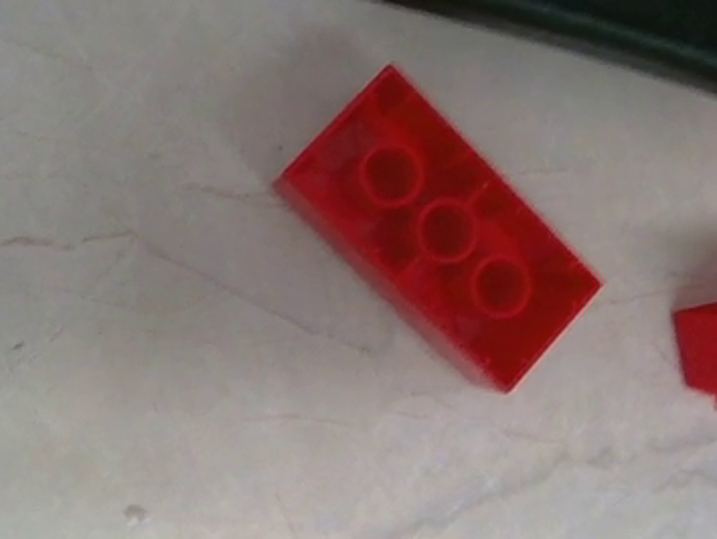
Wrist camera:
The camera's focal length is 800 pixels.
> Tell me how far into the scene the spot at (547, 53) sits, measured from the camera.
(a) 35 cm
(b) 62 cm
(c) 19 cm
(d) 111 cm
c
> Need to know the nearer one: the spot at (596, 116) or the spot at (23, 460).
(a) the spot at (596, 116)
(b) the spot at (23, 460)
b
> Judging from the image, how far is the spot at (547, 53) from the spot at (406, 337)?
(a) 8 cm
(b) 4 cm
a
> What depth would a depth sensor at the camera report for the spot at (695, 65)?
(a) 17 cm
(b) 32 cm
a
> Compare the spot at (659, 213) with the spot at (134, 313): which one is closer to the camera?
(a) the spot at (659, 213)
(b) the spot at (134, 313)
b
